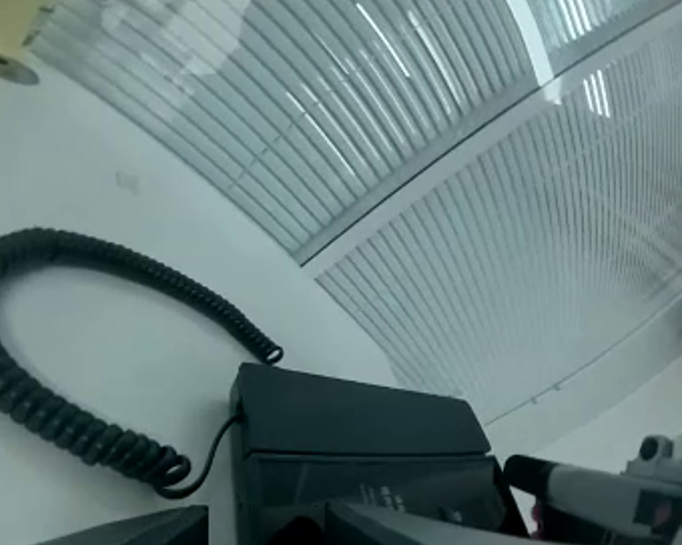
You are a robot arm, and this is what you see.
- Point (43, 399) — depth, in millimetres? Just the number.
= 53
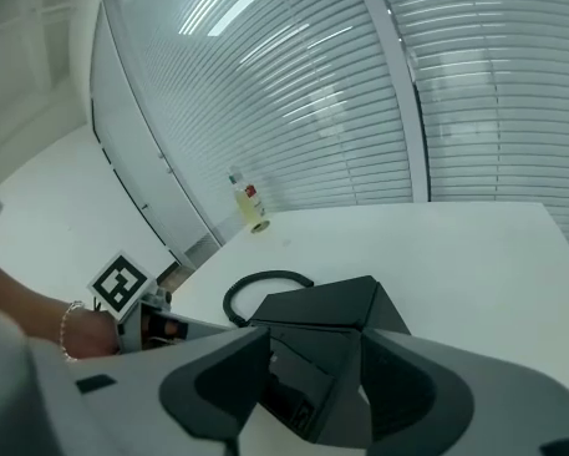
- Point (376, 399) — depth, in millimetres? Just the number.
= 59
